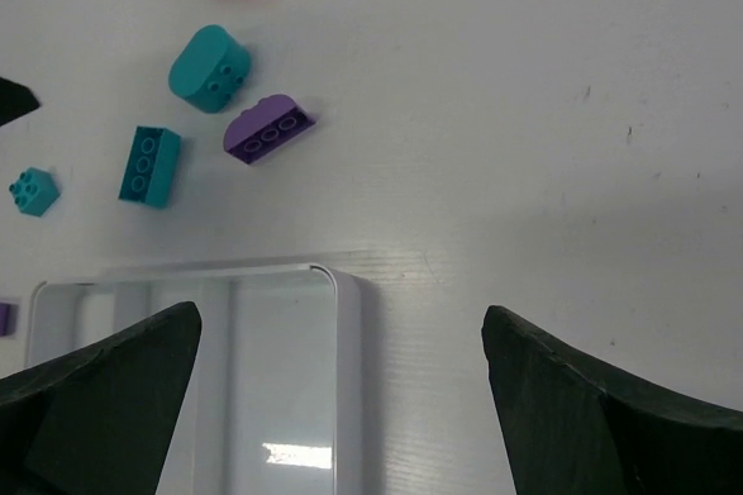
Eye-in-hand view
how much do we shift the wrist sideways to center the fingers on the purple brick at [275, 120]
Answer in meters. Tell me briefly.
Just about 0.053 m left.
how much do we shift the wrist sideways to center the fingers on the tray at [261, 481]
Answer in meters. Tell me briefly.
Just about 0.060 m left.
The purple brick at [275, 120] — how far ahead of the fingertips along the approach axis? Answer in meters. Tell me briefly.
Roughly 0.212 m.
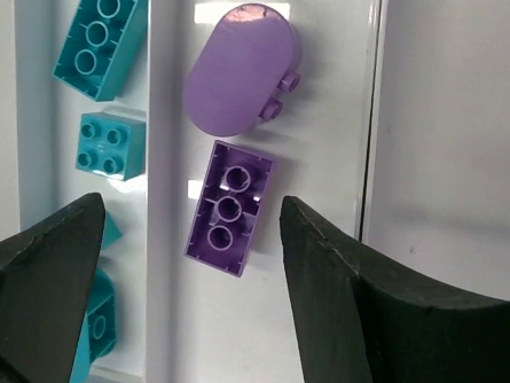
how much do we shift the wrist sideways to center the fingers on the purple brick at [238, 171]
Answer in meters. Tell me briefly.
Just about 0.021 m right.
how much do we shift the wrist sideways to center the fingers on the purple rounded lego at [246, 62]
Answer in meters. Tell me briefly.
Just about 0.023 m right.
The purple rounded lego at [246, 62] — how far ahead of the fingertips along the approach axis? Answer in meters. Tell me briefly.
Roughly 0.079 m.
